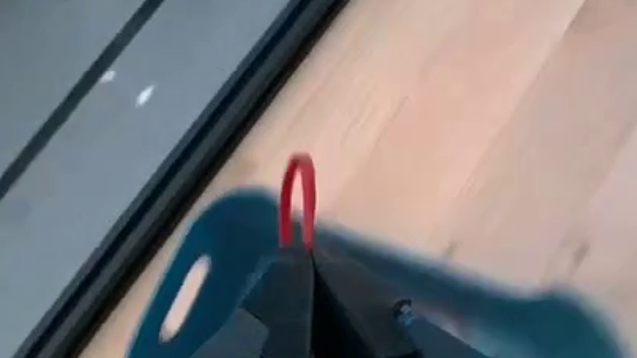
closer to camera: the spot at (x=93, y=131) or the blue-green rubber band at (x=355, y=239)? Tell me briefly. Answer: This photo doesn't show any blue-green rubber band.
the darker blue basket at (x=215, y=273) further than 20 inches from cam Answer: no
